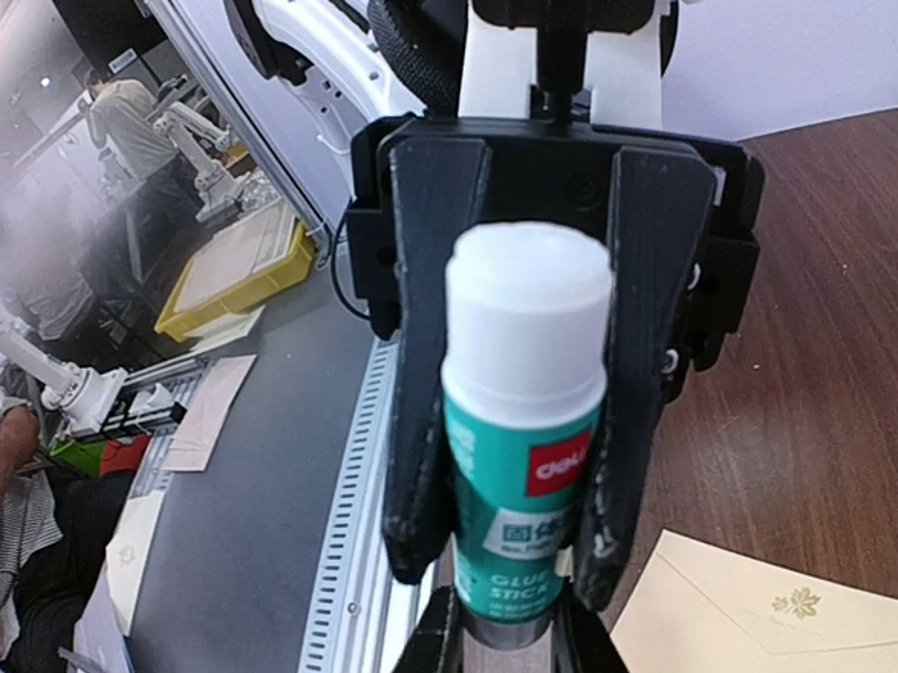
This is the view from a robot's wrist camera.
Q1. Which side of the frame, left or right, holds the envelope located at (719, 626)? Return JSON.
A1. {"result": "right"}

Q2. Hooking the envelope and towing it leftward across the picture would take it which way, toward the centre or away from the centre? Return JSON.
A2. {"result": "toward the centre"}

